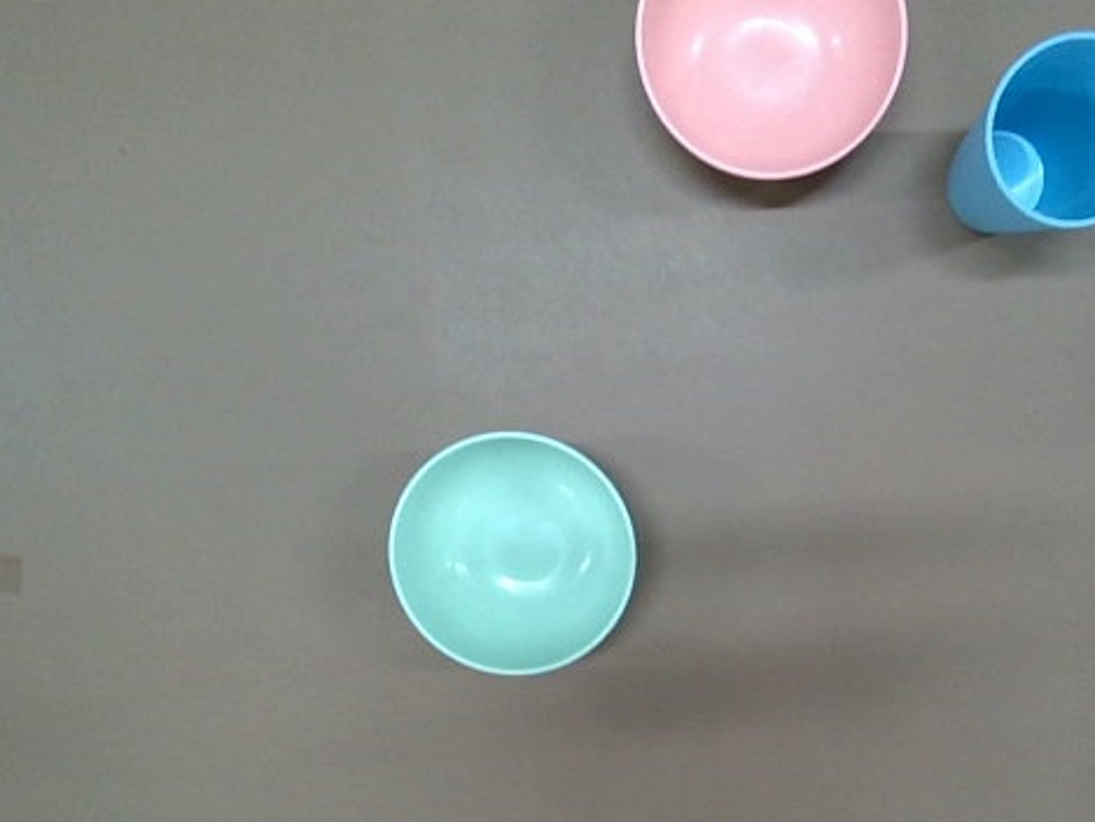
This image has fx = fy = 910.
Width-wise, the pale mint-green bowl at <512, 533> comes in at 13.7 cm.
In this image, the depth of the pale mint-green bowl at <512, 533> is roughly 53.9 cm.
